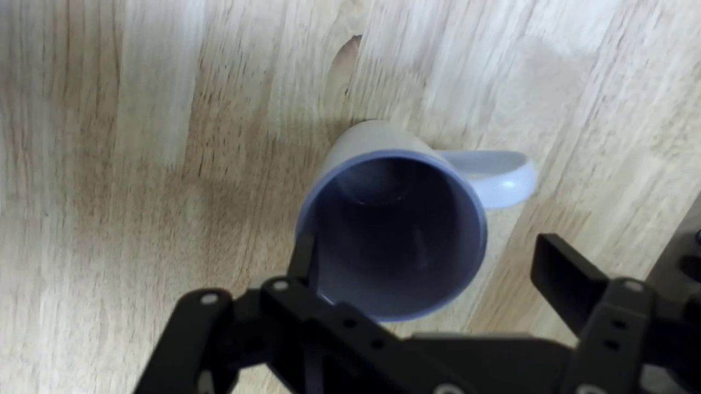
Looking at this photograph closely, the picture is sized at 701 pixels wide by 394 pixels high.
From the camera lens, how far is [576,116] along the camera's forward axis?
0.285 m

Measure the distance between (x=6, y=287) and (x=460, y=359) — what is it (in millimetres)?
398

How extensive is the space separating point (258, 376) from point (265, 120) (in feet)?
0.761

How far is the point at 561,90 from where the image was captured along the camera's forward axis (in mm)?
279

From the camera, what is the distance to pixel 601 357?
80 millimetres

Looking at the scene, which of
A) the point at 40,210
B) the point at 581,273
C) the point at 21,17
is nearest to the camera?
the point at 581,273

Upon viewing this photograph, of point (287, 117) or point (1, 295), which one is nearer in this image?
point (287, 117)

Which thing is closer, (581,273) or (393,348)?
(393,348)

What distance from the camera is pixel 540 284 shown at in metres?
0.155

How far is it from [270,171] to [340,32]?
0.109 metres

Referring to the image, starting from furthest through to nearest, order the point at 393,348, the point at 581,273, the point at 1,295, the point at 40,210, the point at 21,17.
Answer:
the point at 1,295 > the point at 40,210 > the point at 21,17 > the point at 581,273 > the point at 393,348

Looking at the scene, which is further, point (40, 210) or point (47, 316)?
point (47, 316)

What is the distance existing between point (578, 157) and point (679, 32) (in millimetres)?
99

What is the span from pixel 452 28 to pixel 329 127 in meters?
0.104

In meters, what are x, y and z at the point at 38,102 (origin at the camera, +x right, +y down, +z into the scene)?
(-0.220, -0.068, 0.282)

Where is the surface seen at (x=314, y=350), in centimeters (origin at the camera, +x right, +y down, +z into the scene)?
(-0.9, 3.6, 9.4)

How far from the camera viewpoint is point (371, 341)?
0.086 metres

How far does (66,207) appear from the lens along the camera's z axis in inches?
12.17

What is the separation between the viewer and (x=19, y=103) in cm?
28.2

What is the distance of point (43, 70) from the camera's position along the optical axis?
0.274m

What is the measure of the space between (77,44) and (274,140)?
5.60 inches

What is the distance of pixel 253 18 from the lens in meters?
0.262

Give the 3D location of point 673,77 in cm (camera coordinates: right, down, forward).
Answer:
(22.1, -8.4, 27.7)
